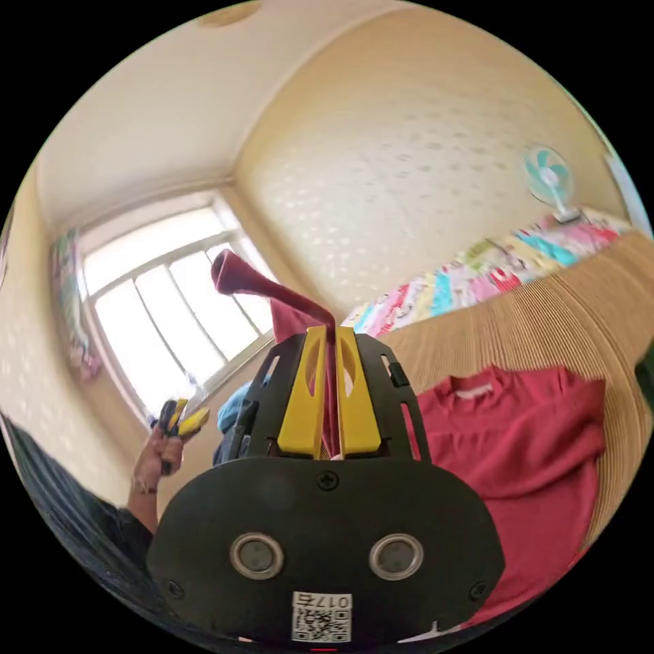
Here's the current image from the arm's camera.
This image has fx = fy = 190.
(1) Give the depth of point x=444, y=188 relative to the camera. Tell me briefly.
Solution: 1.18m from the camera.
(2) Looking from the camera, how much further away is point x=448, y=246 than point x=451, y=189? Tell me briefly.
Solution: Approximately 0.31m.
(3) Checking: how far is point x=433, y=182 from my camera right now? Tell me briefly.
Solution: The camera is 1.20m from point x=433, y=182.
